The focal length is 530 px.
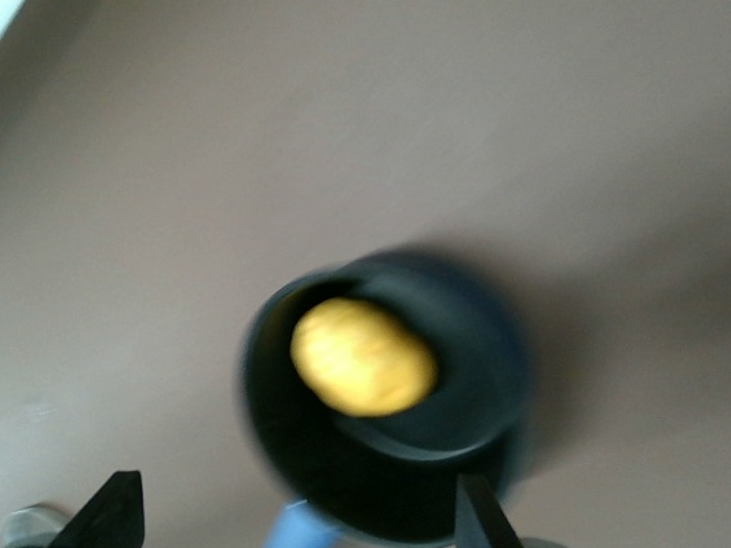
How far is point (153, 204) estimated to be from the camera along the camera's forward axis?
44.4 cm

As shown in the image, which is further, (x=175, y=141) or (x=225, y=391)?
(x=225, y=391)

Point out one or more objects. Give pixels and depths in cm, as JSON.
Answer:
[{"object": "potato", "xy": [365, 358], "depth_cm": 32.8}, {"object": "pot", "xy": [310, 470], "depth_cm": 35.7}]

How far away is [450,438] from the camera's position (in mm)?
368

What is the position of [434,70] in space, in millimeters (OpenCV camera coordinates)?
(41, -123, 328)

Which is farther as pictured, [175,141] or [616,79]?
[175,141]

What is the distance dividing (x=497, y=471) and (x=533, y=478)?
6.8cm

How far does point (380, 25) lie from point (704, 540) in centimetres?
37.1

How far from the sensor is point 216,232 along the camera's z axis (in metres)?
0.423

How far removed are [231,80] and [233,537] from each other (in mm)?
411

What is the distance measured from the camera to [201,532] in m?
0.515

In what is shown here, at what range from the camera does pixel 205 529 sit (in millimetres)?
511

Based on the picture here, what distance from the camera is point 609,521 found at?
345 millimetres

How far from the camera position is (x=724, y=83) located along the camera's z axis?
0.273m

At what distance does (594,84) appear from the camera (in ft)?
0.971

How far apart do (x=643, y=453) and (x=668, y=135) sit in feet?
0.612

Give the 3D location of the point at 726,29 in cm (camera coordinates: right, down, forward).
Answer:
(17.4, -11.8, 26.9)

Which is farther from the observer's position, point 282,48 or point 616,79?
point 282,48
